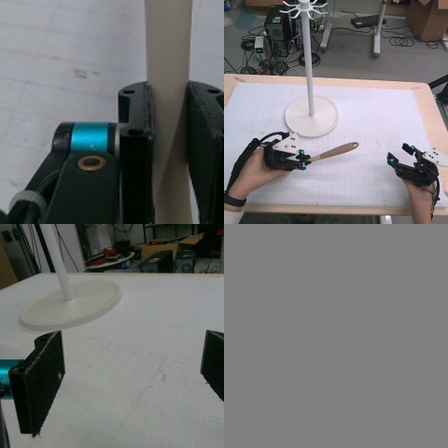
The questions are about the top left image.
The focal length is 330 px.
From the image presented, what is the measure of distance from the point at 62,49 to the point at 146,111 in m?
0.144

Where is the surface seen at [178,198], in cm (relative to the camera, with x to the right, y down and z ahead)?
(1.8, 2.4, 9.1)

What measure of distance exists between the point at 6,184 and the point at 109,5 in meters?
0.129

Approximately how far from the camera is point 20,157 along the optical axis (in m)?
0.189

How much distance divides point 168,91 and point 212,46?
0.410ft

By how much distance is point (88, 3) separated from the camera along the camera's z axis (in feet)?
0.738

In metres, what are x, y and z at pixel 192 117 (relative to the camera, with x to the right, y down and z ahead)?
(0.021, 0.001, 0.087)

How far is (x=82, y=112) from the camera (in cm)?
19.4

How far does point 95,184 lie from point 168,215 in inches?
1.47

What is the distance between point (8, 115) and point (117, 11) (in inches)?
3.78

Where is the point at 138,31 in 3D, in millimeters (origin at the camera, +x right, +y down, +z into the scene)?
(17, -52, 211)

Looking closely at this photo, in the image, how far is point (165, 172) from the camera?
90 millimetres

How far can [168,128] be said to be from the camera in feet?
0.296

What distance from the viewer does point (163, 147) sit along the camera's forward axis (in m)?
0.090

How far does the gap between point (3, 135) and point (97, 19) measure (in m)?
0.094

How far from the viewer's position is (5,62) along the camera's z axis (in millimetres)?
215

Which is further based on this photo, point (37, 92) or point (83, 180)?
point (37, 92)

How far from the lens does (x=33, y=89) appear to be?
0.205 meters

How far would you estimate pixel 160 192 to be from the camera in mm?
91

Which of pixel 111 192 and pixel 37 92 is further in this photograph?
pixel 37 92
